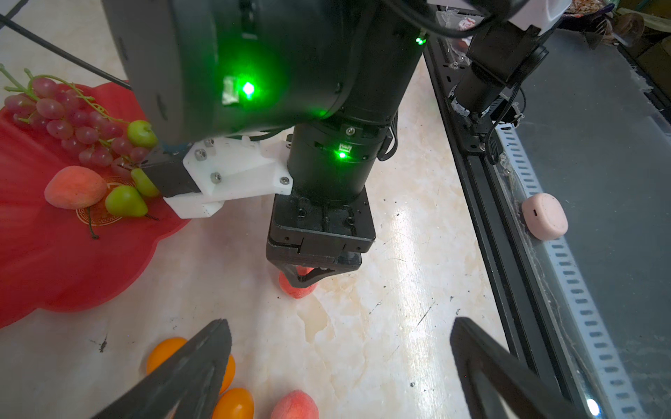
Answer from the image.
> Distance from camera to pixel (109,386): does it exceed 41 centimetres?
Nope.
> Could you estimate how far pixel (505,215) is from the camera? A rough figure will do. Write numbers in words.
Thirty-three centimetres.
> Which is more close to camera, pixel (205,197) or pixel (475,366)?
Pixel (475,366).
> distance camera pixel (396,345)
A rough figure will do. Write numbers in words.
Twenty-five centimetres.
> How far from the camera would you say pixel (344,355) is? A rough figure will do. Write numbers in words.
Twenty-four centimetres.
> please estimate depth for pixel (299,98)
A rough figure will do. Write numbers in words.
Eight centimetres.
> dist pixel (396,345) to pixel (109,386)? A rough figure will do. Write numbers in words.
Twenty-six centimetres.
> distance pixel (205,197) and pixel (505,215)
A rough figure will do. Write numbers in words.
Thirty-seven centimetres.
